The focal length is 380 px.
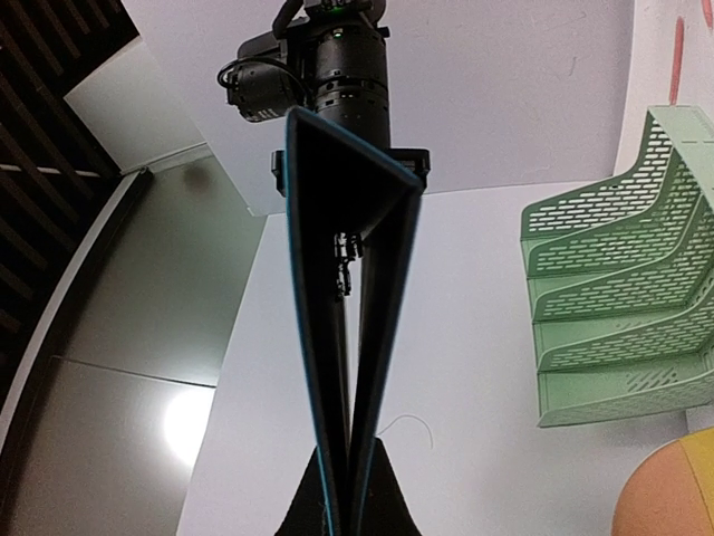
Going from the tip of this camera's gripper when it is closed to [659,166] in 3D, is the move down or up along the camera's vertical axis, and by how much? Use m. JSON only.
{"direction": "up", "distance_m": 0.193}

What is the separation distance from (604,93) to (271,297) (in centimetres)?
87.4

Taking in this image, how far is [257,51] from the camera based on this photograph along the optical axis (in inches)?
10.52

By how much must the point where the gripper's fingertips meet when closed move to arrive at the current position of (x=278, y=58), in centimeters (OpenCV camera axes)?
(-5.2, -20.7, 16.5)

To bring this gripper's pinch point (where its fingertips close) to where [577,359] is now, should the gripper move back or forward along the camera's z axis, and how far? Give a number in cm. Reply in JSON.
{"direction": "forward", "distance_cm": 33.3}

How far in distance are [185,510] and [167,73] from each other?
0.946 meters

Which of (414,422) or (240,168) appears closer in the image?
(414,422)

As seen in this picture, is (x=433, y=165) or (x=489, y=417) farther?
(x=433, y=165)

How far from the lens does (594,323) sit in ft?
1.578

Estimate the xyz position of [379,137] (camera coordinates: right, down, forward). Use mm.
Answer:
(22, -81, 240)

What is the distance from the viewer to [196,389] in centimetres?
80.9

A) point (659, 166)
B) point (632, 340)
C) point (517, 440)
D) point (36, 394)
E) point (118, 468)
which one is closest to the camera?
point (632, 340)

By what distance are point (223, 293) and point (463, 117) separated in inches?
28.69

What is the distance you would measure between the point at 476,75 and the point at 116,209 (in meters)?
1.548

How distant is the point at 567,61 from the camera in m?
0.580

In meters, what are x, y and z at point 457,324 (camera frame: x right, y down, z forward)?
(0.210, 0.118, 0.689)

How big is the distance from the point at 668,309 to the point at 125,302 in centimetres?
140.8

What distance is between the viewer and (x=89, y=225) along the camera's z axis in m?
1.528

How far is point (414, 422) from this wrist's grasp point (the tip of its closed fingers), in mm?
567

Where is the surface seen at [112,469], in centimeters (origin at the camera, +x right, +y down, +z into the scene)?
(-59.6, 52.7, 73.8)

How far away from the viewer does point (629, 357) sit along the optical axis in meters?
0.412

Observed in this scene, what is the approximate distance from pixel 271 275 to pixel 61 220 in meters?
1.279

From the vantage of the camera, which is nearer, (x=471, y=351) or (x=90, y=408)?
(x=471, y=351)

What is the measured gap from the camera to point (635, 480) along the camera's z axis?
196mm

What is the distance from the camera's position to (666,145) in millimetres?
389

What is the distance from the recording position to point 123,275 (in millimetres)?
1216

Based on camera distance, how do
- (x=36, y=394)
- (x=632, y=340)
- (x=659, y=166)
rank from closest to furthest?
1. (x=632, y=340)
2. (x=659, y=166)
3. (x=36, y=394)
